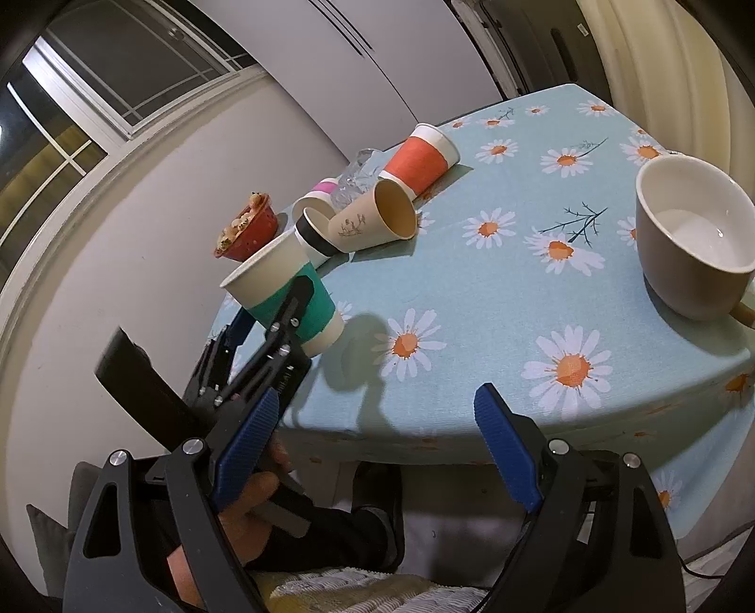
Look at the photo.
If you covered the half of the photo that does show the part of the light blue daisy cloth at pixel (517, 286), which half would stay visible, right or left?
left
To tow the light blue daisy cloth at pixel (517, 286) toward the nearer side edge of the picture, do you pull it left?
no
